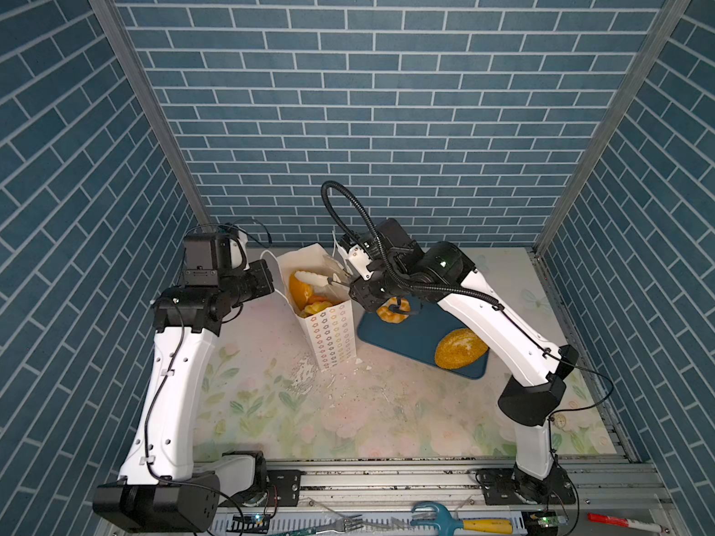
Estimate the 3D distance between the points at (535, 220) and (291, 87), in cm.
90.7
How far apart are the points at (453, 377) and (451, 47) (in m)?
0.818
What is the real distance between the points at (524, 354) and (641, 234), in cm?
61.2
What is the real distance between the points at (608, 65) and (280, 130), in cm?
85.1
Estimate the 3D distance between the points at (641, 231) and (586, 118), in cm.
34.6
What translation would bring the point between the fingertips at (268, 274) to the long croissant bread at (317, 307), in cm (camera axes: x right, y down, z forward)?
9.2, 7.8, 8.7
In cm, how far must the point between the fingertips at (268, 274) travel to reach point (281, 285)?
7.3
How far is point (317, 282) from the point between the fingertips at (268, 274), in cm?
10.6
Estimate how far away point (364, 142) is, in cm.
96.6
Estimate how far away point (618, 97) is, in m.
0.861
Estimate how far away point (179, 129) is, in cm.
94.6
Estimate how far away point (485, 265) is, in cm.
120.8
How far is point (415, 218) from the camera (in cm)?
118.6
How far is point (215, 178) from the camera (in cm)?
105.3
